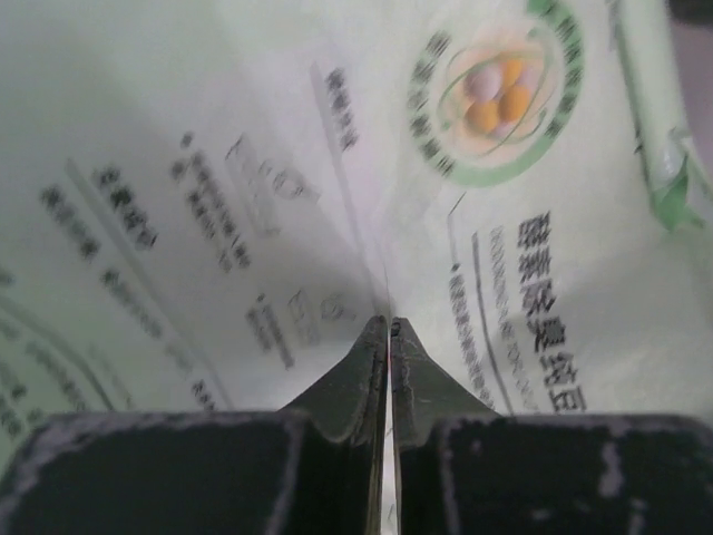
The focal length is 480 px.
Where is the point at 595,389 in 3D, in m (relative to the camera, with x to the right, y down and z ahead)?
(0.081, 0.042, 0.156)

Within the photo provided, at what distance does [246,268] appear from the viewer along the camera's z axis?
0.467 ft

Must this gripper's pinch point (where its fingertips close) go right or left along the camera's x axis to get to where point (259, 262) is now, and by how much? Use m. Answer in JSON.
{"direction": "left", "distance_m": 0.038}

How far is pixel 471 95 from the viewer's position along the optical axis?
136 mm

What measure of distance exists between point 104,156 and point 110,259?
27 mm

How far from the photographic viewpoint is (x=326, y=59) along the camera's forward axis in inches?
5.06

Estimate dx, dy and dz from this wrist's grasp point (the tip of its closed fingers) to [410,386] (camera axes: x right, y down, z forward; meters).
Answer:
(0.000, 0.004, -0.060)

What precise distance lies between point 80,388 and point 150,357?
2.0cm

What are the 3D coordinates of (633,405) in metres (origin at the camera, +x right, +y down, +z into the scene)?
(0.094, 0.047, 0.154)

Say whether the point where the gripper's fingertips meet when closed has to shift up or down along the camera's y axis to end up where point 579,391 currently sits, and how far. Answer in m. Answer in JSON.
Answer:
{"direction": "down", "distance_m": 0.024}

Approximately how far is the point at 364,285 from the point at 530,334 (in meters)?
0.06

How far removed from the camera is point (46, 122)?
4.63 inches

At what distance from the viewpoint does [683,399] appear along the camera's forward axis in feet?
0.49

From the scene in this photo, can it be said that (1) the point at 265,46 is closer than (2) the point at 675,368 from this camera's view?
Yes

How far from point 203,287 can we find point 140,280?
16mm

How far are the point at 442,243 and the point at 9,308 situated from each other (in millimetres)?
121

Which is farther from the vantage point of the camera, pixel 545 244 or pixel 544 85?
pixel 545 244

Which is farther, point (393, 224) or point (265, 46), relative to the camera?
point (393, 224)

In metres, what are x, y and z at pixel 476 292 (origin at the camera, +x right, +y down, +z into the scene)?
(0.041, 0.009, 0.160)

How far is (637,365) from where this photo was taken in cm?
15.2

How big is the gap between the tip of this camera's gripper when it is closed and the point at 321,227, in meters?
0.04

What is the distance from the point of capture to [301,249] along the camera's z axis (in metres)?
0.14

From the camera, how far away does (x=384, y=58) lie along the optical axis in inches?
5.12

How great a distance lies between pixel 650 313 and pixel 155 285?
15.4cm

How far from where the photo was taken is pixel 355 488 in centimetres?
5.4
